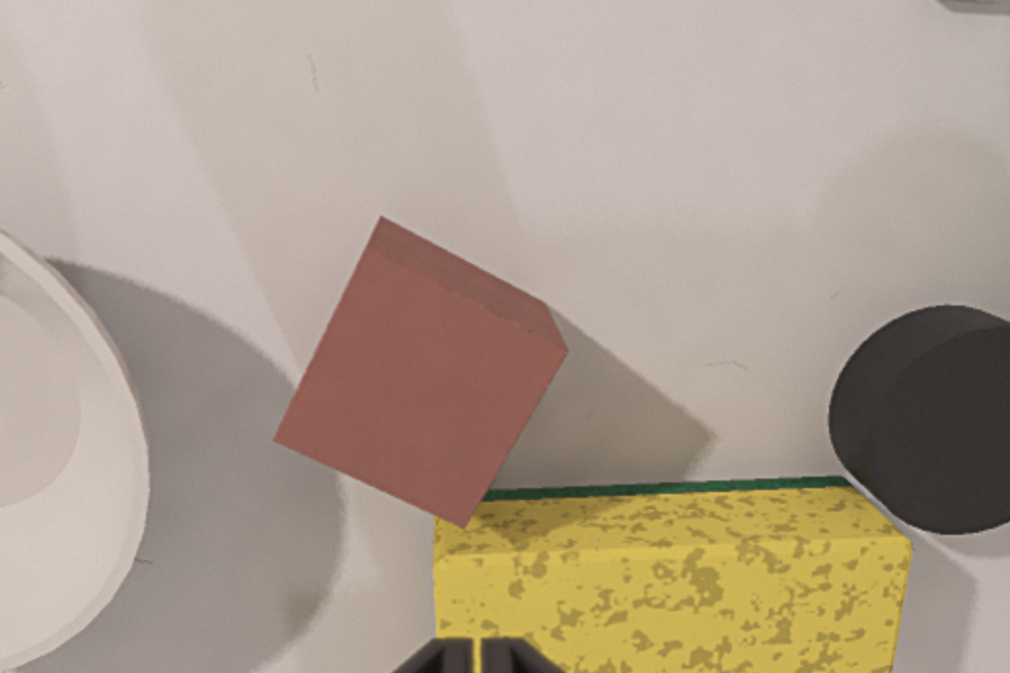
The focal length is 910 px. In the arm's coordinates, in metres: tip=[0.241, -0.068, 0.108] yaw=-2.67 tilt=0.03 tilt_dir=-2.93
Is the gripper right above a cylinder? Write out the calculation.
Cylinder: at (958, 419)
Where the gripper would land: (464, 470)
Gap right in the picture ≈ 0.112 m
Gap up in the picture ≈ 0.000 m
Picture right, in the arm's axes = (cos(yaw), sin(yaw)) = (cos(-2.67), sin(-2.67)) = (-0.891, -0.454)
Picture up, in the arm's axes = (-sin(yaw), cos(yaw)) = (0.454, -0.891)
Move = gap right × picture right + gap up × picture up = 0.112 × (-0.891, -0.454) + 0.000 × (0.454, -0.891) = (-0.100, -0.051) m
Goal = tip + move = (0.241, -0.068) + (-0.100, -0.051) = (0.141, -0.119) m
Distance to move = √((-0.100)² + (-0.051)²) = 0.112 m
Lined up (within 0.02 m)? 0.112 ≥ 0.02, so no
